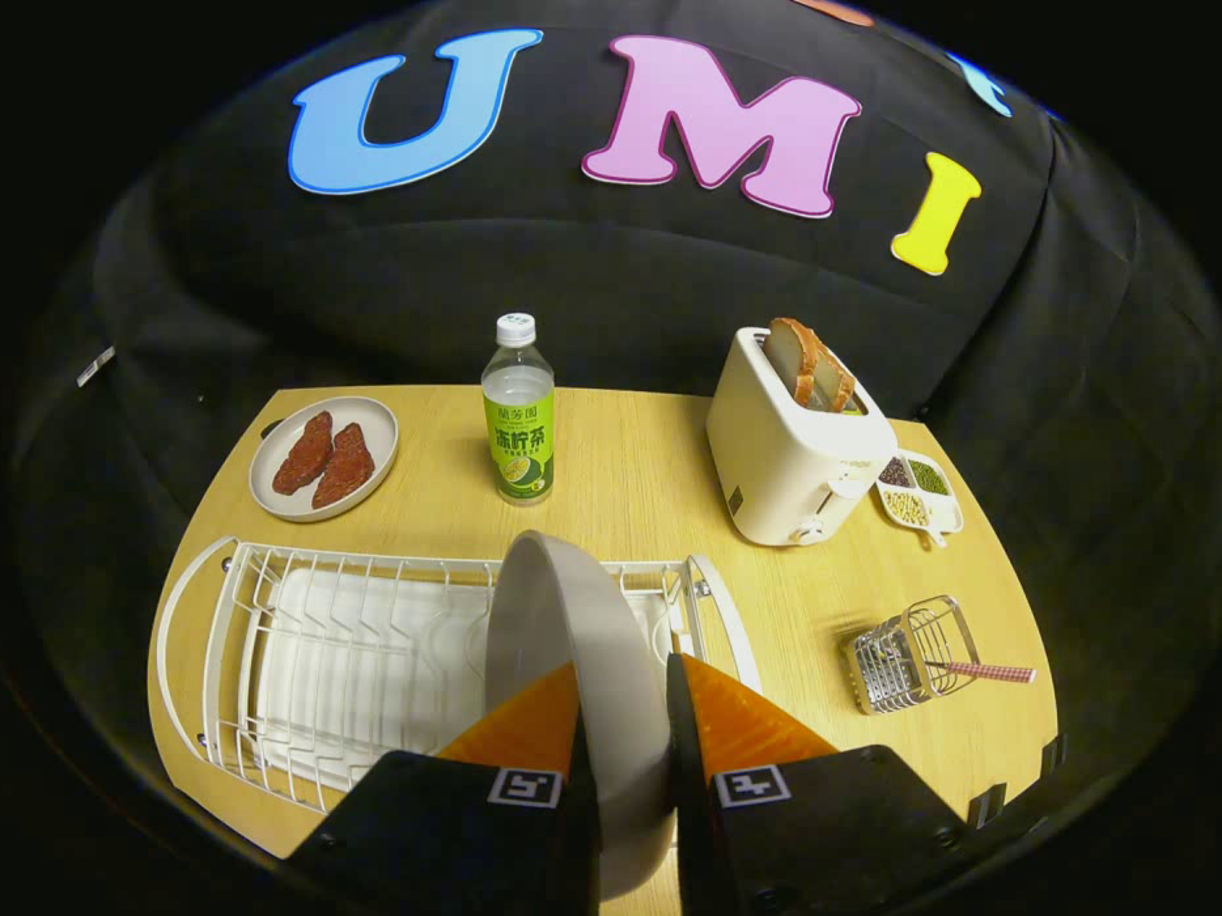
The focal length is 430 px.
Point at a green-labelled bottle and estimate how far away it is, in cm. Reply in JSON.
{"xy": [518, 412], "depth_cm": 33.3}
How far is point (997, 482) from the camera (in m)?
0.770
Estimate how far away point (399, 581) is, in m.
0.333
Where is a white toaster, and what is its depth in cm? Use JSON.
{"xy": [793, 452], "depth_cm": 33.6}
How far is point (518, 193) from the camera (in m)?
0.369
